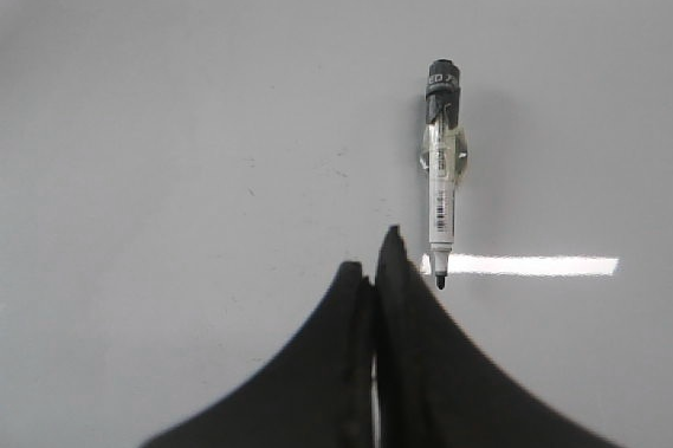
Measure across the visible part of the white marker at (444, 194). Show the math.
True size ≈ 13.4 cm
Edges: (444, 59), (444, 285)
Size in the image = 285 - 59 = 226 px
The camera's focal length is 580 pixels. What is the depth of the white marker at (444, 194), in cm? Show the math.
Distance = focal length × true size / size in the image = 580 × 13.4 / 226 = 34.4 cm
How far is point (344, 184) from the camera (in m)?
0.36
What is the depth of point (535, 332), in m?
0.34
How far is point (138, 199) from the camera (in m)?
0.36
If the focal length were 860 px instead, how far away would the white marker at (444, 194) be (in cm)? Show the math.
Distance = focal length × true size / size in the image = 860 × 13.4 / 226 = 51.0 cm
